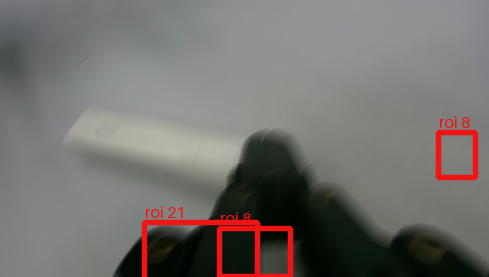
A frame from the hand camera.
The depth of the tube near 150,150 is 4.3 inches.
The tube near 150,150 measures 0.9 inches across.
